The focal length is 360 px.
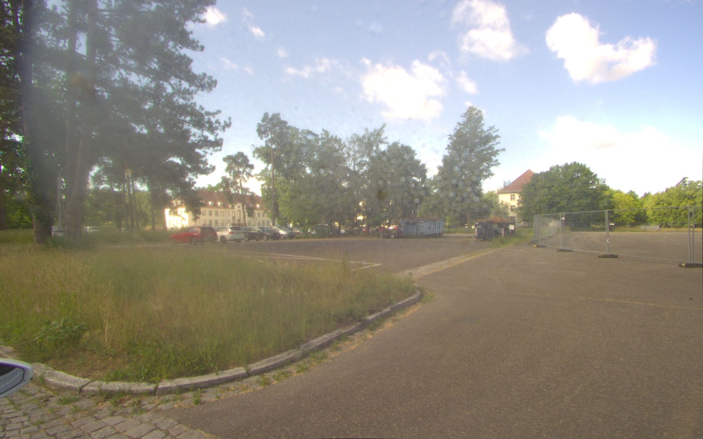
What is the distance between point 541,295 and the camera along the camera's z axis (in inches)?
301

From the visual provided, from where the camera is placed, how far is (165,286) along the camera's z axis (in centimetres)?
675

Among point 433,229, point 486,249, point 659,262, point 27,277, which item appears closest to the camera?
point 27,277

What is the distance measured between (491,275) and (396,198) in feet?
81.9

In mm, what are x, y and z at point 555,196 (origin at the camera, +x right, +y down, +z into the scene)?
(38925, -5510, 68743)

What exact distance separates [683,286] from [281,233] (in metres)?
31.0

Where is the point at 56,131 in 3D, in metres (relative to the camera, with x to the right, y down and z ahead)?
(-17.24, -5.34, 21.01)

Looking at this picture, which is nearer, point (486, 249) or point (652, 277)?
point (652, 277)

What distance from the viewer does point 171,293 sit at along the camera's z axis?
6665mm

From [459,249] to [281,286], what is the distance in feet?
54.7

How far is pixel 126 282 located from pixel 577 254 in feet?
62.2

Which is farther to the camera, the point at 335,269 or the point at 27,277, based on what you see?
the point at 335,269

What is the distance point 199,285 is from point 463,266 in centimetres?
945

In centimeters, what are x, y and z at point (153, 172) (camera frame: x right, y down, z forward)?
(-1372, -361, 2492)

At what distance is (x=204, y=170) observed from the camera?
23.4m

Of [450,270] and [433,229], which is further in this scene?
[433,229]

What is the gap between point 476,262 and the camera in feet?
46.7

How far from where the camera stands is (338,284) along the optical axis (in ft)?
23.7

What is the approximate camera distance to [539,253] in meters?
18.1

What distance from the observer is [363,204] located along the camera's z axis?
117 ft

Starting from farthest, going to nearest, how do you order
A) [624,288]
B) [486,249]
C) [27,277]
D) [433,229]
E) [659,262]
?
1. [433,229]
2. [486,249]
3. [659,262]
4. [624,288]
5. [27,277]

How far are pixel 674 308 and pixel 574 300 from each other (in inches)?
63.0

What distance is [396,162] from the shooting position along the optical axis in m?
33.7
